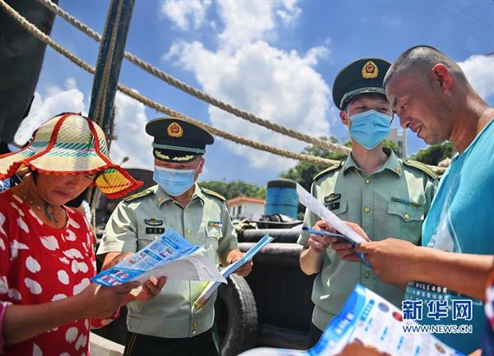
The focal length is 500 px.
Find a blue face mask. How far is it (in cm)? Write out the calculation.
Position in the image: (174, 179)
Endpoints: (152, 176), (193, 182)
Size in pixels = sqrt((193 - 152)^2 + (182 - 176)^2) = 41 px
True size ≈ 14.8 cm
Depth = focal length * true size / size in pixels = 500 * 14.8 / 41 = 180.5 cm
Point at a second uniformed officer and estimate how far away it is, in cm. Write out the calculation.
Position in the image: (362, 194)
Endpoints: (315, 342), (384, 61)
Size in pixels = sqrt((384 - 315)^2 + (342 - 61)^2) = 289 px
True size ≈ 91.7 cm
Depth = focal length * true size / size in pixels = 500 * 91.7 / 289 = 158.7 cm
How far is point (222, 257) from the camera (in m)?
1.874
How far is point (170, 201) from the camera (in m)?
1.801
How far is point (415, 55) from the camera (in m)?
1.314
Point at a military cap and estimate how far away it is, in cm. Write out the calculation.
Position in the image: (177, 139)
Endpoints: (146, 131), (210, 144)
Size in pixels = sqrt((210 - 146)^2 + (144 - 131)^2) = 65 px
True size ≈ 24.5 cm
Depth = focal length * true size / size in pixels = 500 * 24.5 / 65 = 188.5 cm
